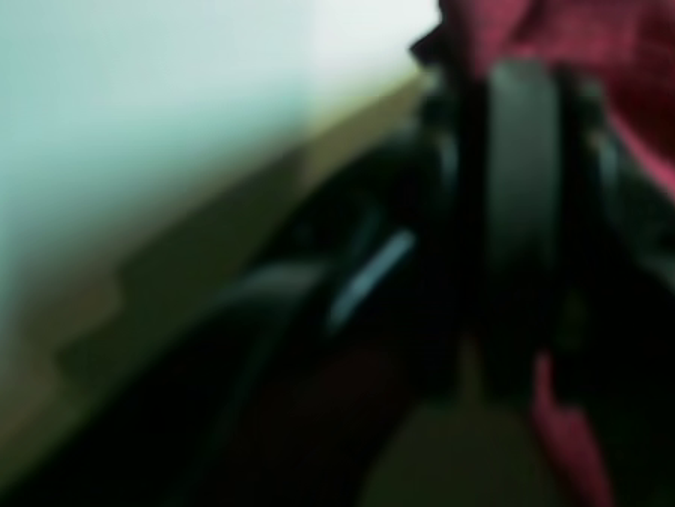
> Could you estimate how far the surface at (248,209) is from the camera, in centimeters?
It's about 19.8 centimeters away.
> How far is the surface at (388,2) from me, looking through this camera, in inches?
Roughly 8.1 inches from the viewpoint.
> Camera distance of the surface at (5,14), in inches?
I'd estimate 8.0 inches.
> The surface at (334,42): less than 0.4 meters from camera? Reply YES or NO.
YES
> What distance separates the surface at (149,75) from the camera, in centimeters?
The surface at (149,75) sits about 20.2 centimeters away.
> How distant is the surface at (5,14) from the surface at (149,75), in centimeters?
Just about 3.5 centimeters.
